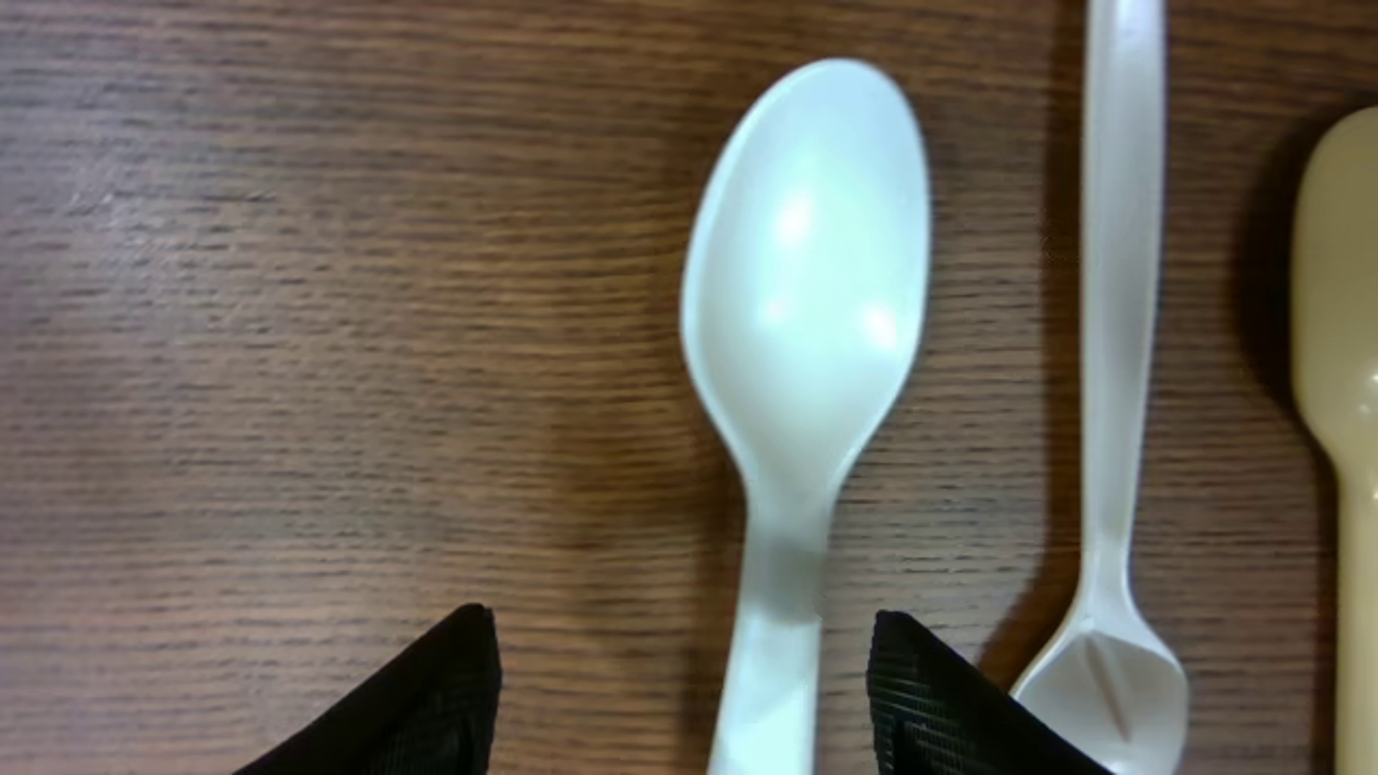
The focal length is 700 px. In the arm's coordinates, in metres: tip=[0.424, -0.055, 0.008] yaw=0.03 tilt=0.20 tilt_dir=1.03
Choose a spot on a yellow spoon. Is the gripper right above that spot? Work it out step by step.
Yellow spoon: pixel (1338, 203)
Going straight down, the gripper lands at: (669, 570)
Offset right in the image ≈ 0.094 m
Offset up in the image ≈ 0.058 m
Image right, in the arm's axes = (cos(yaw), sin(yaw)) = (cos(0.03), sin(0.03)) = (1.000, 0.030)
Image up, in the arm's axes = (-sin(yaw), cos(yaw)) = (-0.030, 1.000)
Move = offset right × image right + offset up × image up = 0.094 × (1.000, 0.030) + 0.058 × (-0.030, 1.000) = (0.092, 0.061) m
Target = tip + move = (0.424, -0.055) + (0.092, 0.061) = (0.516, 0.006) m
Length of the move = √(0.092² + 0.061²) = 0.110 m
Lined up (within 0.02 m)? 0.110 ≥ 0.02, so no
